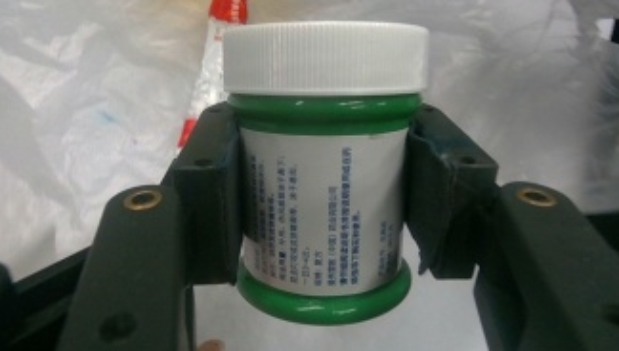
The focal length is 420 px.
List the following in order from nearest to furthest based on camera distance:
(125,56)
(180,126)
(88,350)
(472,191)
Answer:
1. (88,350)
2. (472,191)
3. (180,126)
4. (125,56)

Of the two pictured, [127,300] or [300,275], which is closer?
[127,300]

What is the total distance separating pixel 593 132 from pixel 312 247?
228mm

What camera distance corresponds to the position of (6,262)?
157 millimetres

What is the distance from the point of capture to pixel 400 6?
29.1cm

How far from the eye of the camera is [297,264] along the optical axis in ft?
0.301

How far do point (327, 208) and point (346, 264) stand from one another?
1.3 cm

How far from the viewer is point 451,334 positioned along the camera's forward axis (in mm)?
168

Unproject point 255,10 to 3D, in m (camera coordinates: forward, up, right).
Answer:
(0.265, 0.108, -0.036)

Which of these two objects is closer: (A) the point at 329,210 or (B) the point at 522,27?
(A) the point at 329,210

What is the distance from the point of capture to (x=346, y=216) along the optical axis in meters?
0.089

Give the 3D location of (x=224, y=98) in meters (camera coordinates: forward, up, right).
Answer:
(0.212, 0.040, -0.044)

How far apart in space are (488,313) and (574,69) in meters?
0.258

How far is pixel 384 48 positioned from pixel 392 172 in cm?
2.7

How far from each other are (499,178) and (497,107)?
0.053 m

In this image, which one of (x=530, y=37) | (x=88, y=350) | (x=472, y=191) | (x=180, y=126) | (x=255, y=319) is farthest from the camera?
(x=530, y=37)

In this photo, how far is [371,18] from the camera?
0.915ft

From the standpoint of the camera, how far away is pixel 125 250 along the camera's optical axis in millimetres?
63

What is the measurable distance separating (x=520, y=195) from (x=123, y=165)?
0.547 ft

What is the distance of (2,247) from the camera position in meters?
0.160

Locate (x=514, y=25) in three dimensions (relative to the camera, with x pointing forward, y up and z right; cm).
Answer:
(29.4, 10.7, 14.6)

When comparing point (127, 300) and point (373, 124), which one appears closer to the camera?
point (127, 300)

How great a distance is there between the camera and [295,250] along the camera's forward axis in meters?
0.091
